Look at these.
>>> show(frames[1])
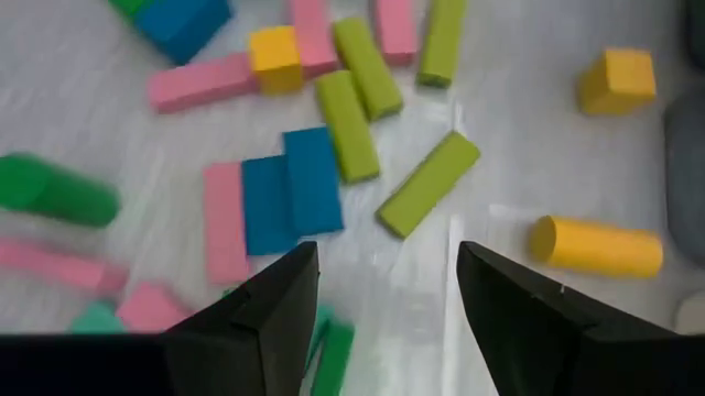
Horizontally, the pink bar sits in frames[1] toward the left.
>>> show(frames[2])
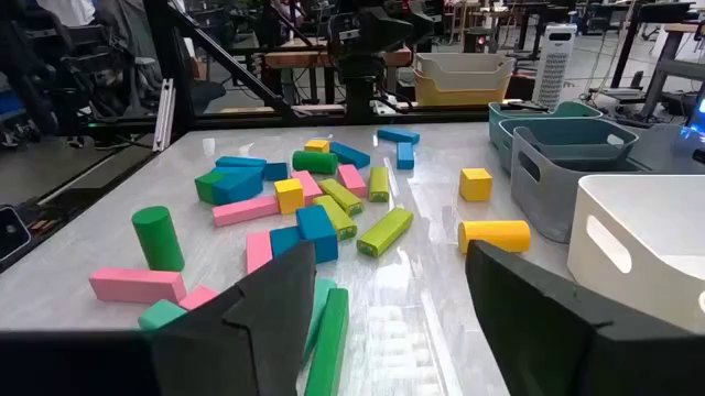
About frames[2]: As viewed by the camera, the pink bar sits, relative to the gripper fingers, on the left.
